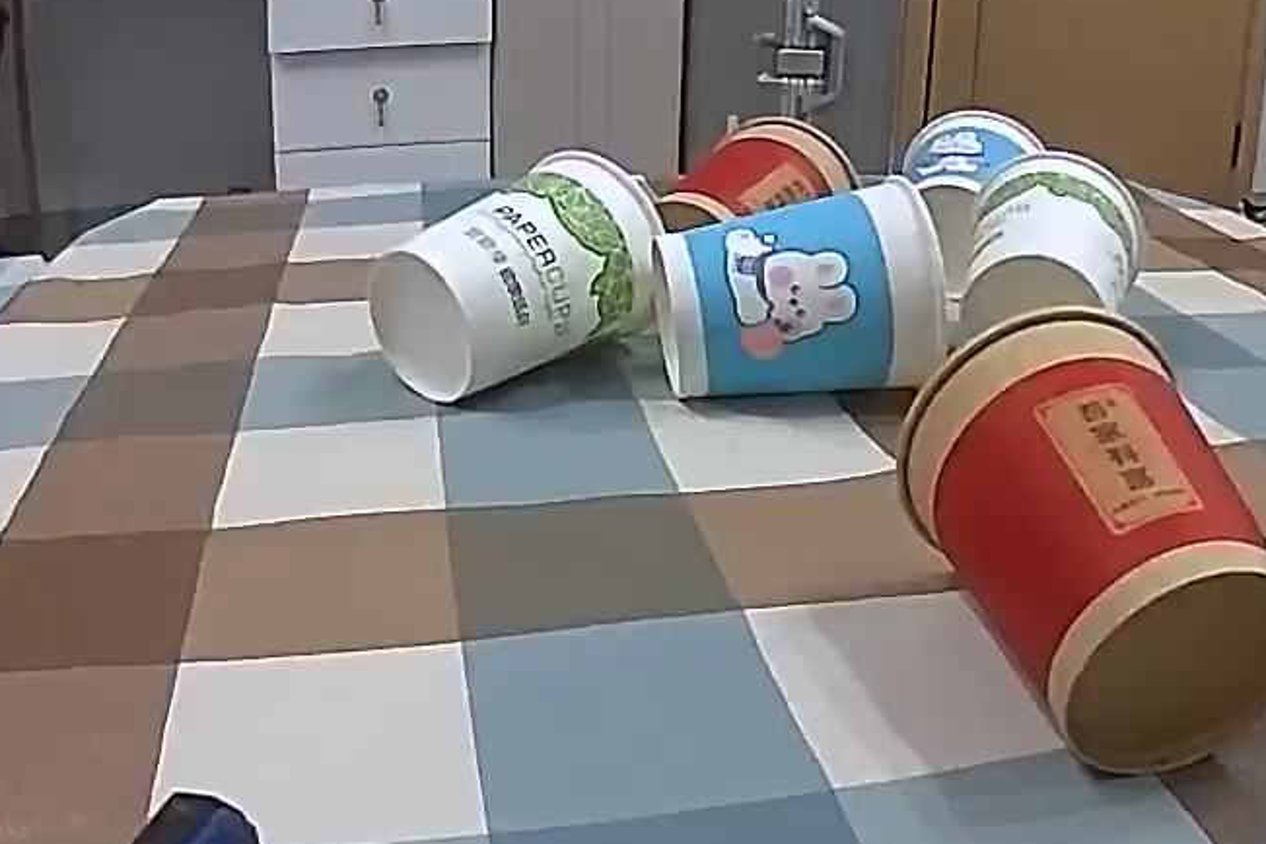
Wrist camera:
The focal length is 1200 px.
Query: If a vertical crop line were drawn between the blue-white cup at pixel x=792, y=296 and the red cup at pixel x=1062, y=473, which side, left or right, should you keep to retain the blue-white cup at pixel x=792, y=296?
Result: Left
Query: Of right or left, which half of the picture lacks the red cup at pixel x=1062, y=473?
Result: Left
